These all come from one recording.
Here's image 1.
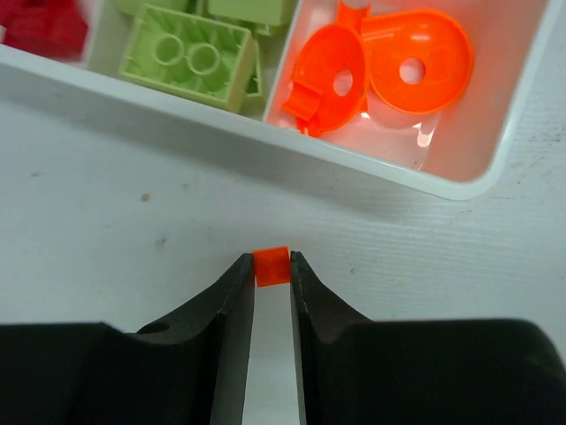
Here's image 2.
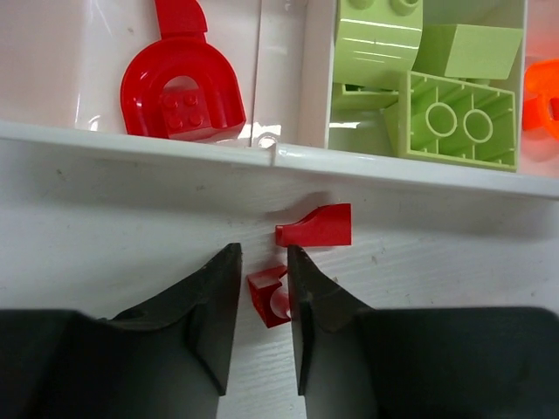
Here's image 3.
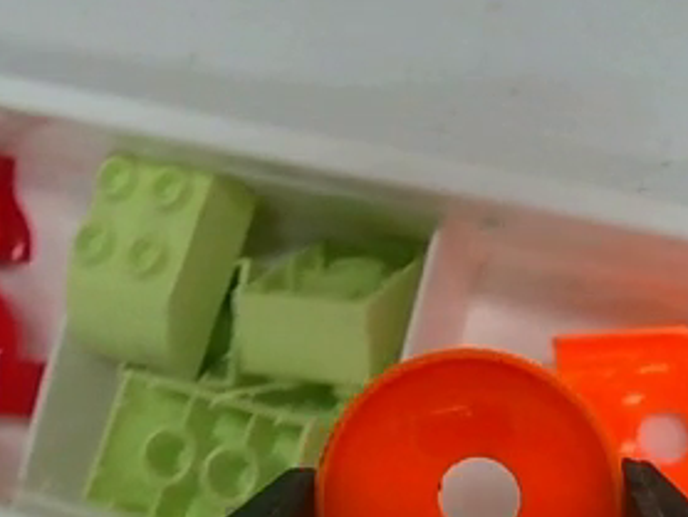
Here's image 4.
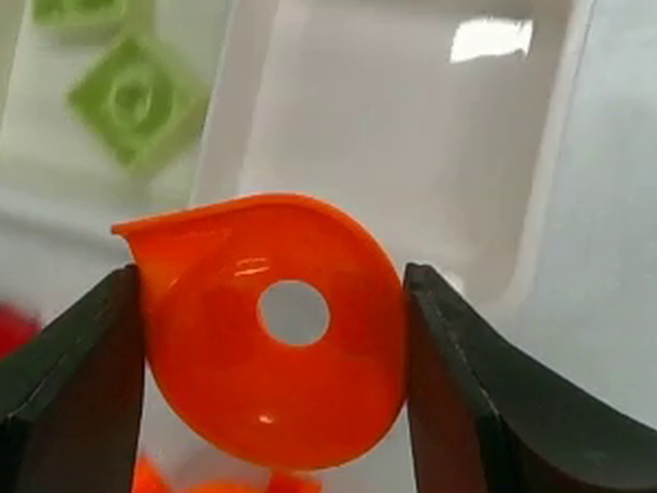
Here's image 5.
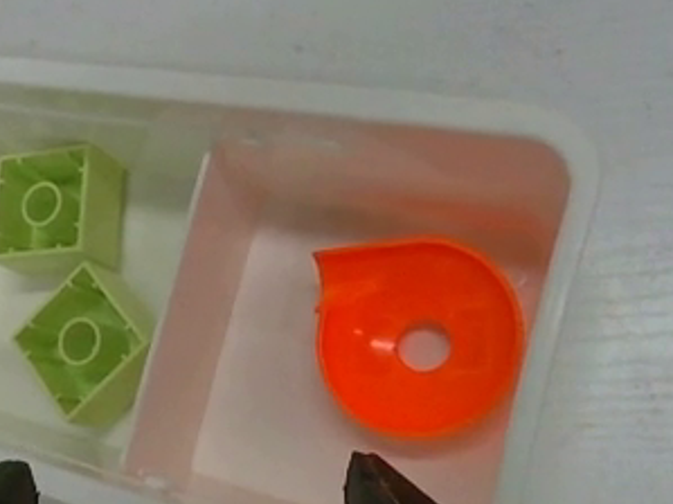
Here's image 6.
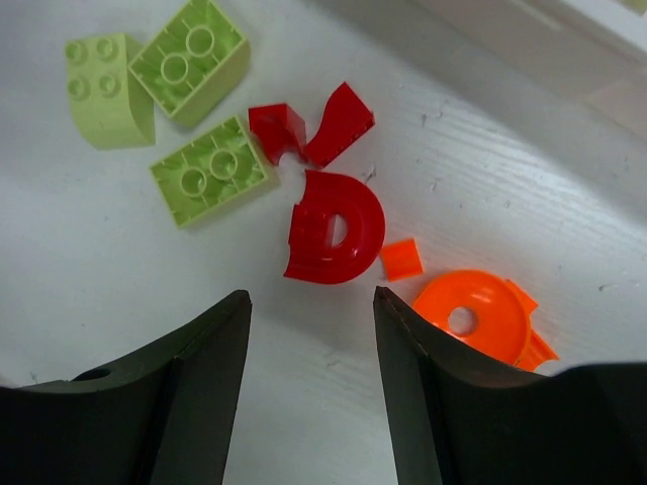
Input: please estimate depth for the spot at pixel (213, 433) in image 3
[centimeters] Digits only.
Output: 21.9
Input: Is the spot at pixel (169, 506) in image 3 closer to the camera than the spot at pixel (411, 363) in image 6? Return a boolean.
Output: false
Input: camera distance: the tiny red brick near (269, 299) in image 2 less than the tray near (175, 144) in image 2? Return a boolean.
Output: false
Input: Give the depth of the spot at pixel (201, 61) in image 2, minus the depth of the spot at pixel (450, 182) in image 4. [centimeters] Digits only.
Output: -12.2
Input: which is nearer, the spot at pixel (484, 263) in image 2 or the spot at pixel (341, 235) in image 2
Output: spot at pixel (341, 235) in image 2
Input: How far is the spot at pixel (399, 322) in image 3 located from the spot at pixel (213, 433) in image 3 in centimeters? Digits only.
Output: 4.7
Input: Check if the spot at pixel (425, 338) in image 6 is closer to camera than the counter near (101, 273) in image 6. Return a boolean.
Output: true
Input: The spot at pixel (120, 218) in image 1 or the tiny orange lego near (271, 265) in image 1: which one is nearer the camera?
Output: tiny orange lego near (271, 265) in image 1
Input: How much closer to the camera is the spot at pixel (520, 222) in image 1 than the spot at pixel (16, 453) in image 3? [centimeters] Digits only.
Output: 11.0
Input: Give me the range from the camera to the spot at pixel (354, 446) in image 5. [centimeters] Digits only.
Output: 22.7
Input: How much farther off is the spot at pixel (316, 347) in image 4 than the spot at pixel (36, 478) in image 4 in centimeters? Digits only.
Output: 6.2
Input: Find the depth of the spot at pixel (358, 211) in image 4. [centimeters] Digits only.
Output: 26.4
